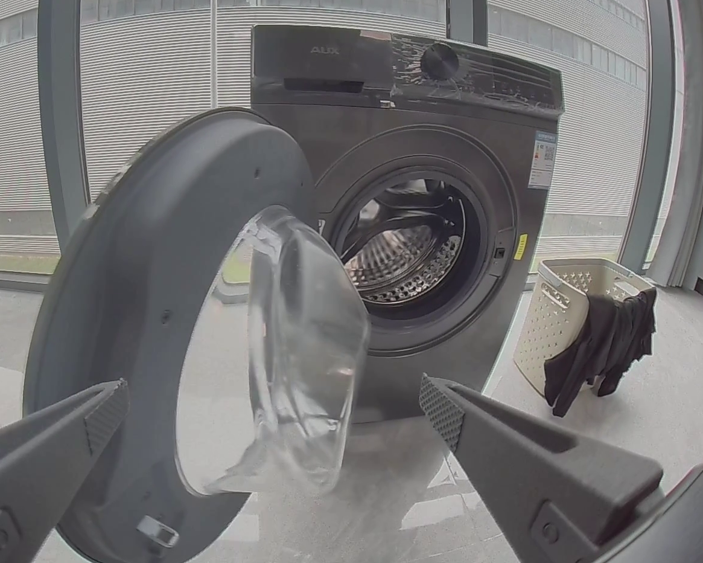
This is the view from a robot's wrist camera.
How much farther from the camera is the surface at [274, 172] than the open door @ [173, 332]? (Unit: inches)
3.8 inches

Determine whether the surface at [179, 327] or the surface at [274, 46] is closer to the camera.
The surface at [179, 327]

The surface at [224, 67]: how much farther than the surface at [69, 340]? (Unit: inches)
29.0 inches

